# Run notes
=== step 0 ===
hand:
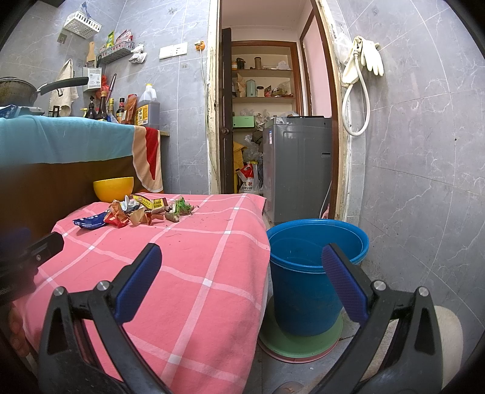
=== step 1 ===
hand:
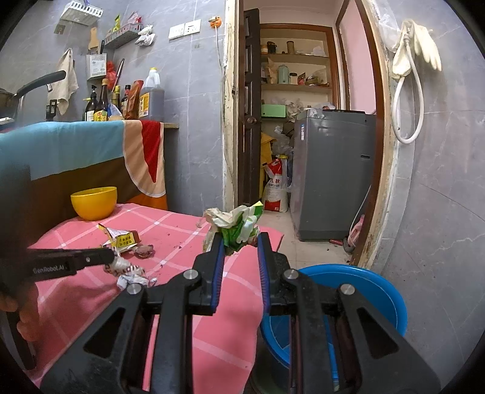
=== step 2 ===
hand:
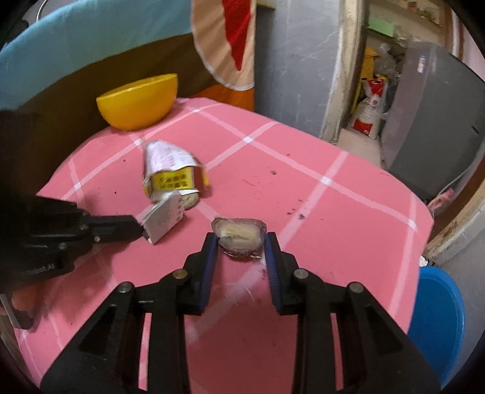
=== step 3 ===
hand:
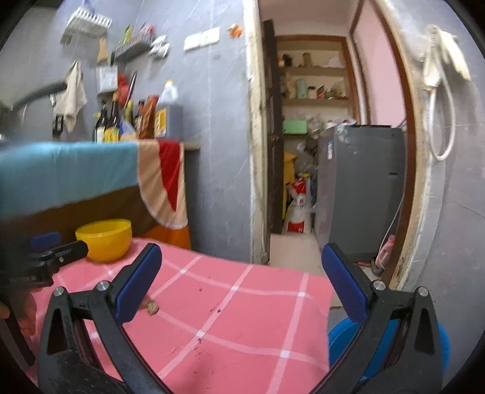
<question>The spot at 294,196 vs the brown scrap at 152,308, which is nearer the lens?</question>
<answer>the brown scrap at 152,308</answer>
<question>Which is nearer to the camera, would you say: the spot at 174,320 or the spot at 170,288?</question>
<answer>It's the spot at 174,320.</answer>
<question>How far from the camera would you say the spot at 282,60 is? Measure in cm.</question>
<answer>The spot at 282,60 sits about 161.3cm away.</answer>
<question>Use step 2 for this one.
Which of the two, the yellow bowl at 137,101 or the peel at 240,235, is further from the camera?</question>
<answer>The yellow bowl lies farther out.</answer>
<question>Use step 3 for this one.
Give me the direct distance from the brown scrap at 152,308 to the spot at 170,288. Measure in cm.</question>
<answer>roughly 5.5cm</answer>
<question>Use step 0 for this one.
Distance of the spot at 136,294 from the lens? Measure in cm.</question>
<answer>Somewhere near 7.1cm.</answer>
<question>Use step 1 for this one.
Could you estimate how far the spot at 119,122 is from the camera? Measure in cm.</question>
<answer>Around 43.0cm.</answer>
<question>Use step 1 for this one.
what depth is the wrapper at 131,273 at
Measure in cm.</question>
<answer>17.4cm.</answer>
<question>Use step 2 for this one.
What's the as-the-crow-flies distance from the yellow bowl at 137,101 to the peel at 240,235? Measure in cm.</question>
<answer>Estimated: 21.7cm.</answer>
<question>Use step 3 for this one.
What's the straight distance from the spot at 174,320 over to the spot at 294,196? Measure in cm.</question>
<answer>Roughly 144.7cm in a straight line.</answer>
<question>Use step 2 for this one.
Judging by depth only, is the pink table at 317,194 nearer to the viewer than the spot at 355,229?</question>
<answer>no</answer>
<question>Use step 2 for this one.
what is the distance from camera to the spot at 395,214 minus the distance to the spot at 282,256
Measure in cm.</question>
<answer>By about 3.8cm.</answer>
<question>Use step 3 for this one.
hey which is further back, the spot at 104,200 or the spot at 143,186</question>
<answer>Farther: the spot at 143,186</answer>
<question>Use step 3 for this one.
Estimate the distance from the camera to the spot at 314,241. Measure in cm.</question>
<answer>The spot at 314,241 sits about 137.2cm away.</answer>
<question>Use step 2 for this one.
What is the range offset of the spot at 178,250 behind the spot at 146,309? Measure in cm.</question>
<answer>6.7cm.</answer>
